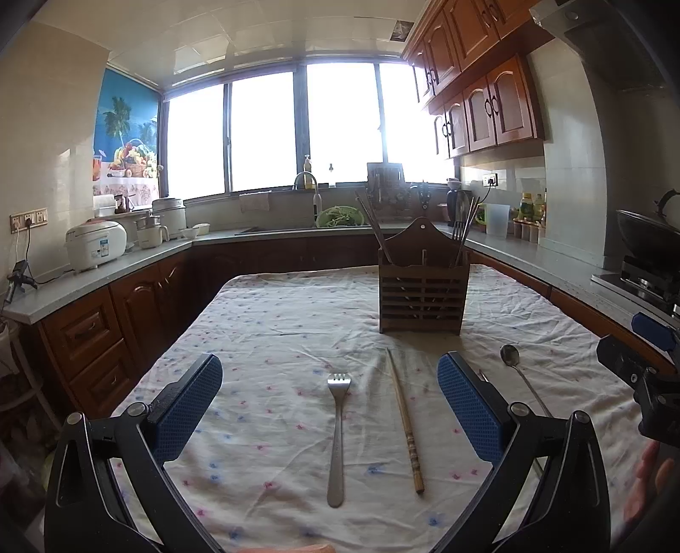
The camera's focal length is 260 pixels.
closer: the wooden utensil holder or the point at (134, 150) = wooden utensil holder
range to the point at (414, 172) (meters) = 1.98
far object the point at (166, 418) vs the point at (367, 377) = point at (367, 377)
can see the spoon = YES
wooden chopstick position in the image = (406, 421)
